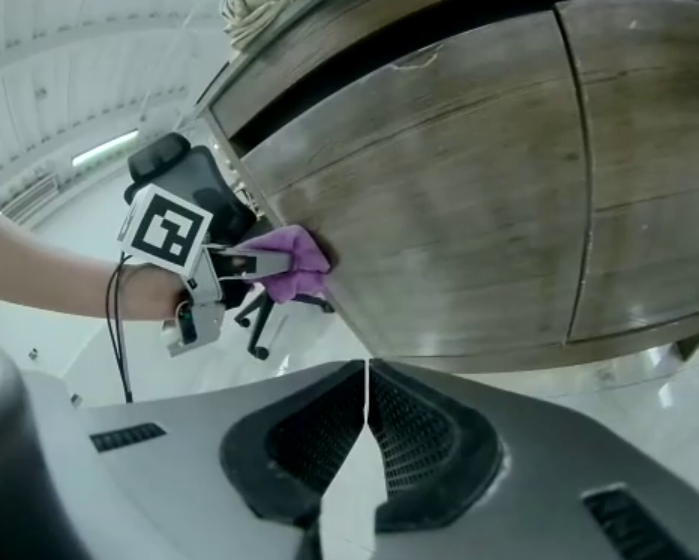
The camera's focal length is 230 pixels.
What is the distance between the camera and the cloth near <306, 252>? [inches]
Approximately 12.2 in.

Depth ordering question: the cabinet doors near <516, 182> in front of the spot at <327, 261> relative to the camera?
Yes

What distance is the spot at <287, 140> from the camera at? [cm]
22.4 cm, roughly.

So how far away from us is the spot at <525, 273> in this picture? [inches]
Around 9.4 in.

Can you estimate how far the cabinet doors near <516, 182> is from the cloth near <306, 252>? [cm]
approx 26.5 cm

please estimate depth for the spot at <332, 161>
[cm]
Looks like 22.7 cm.

